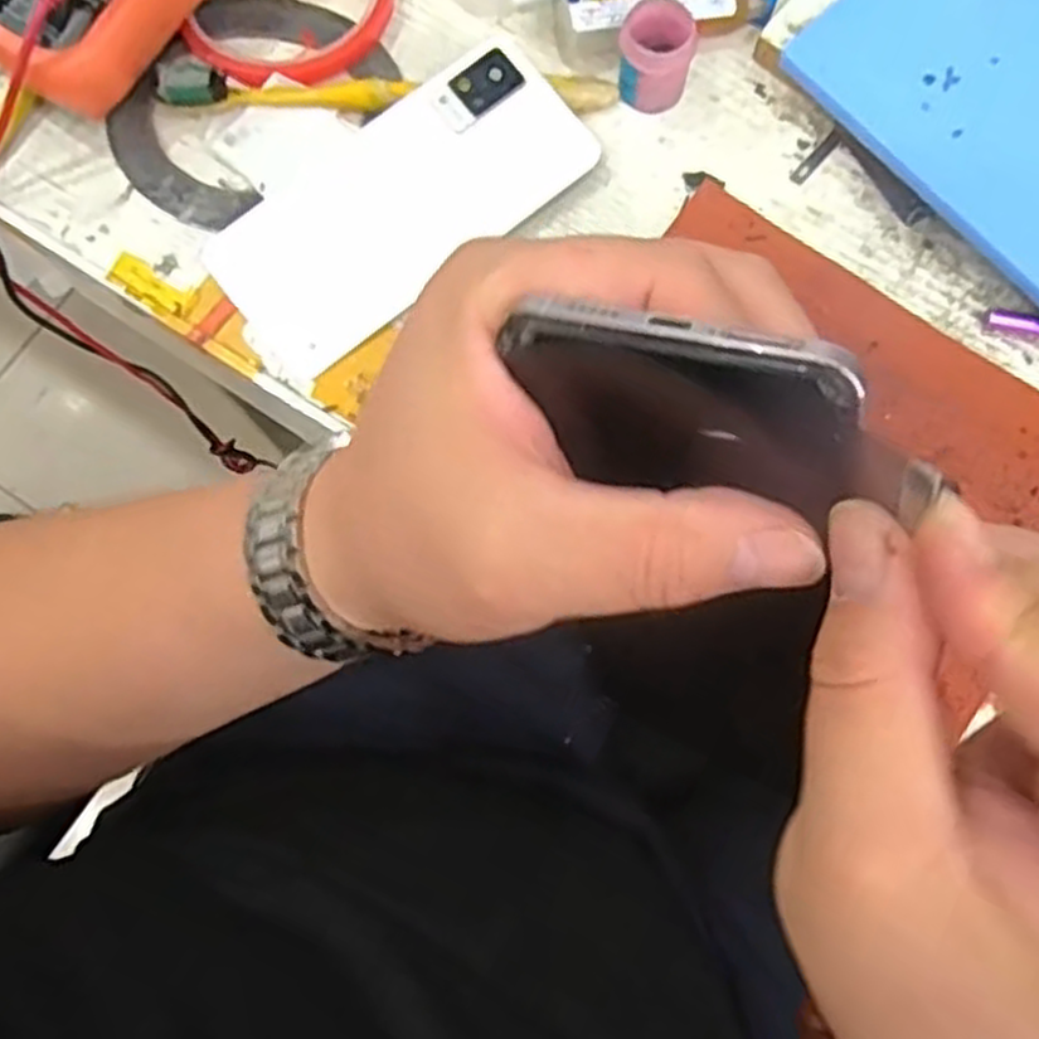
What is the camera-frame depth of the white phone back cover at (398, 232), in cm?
38.4
